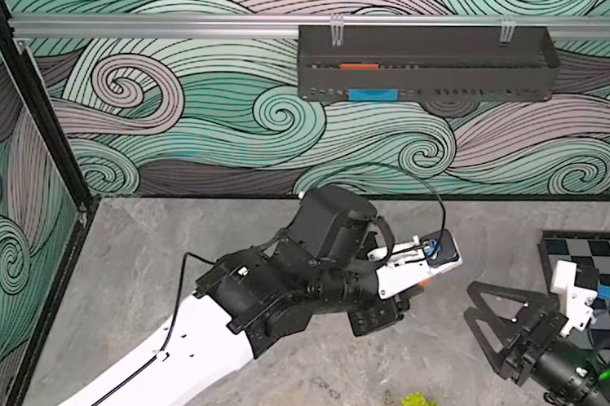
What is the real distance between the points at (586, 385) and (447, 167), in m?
0.701
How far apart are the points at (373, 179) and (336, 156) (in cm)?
11.1
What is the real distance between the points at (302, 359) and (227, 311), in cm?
53.4
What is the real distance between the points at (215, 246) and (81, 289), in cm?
25.5
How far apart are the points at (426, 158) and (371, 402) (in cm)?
52.0
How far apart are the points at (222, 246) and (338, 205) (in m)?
0.691
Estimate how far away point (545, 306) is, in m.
0.597
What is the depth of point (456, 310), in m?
1.054
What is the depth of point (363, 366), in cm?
98.5
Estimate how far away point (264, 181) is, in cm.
123.8
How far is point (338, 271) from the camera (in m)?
0.578
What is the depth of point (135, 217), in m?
1.206
